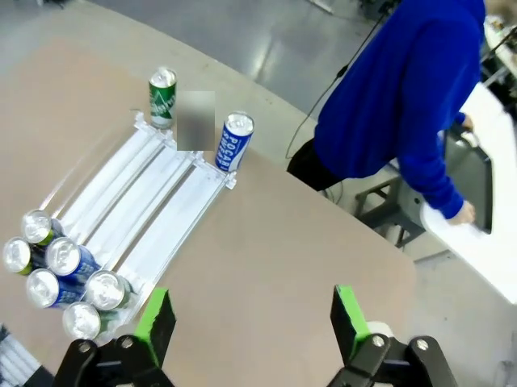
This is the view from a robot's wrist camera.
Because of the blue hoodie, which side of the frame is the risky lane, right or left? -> right
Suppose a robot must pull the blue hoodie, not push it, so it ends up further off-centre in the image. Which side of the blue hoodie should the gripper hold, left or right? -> right
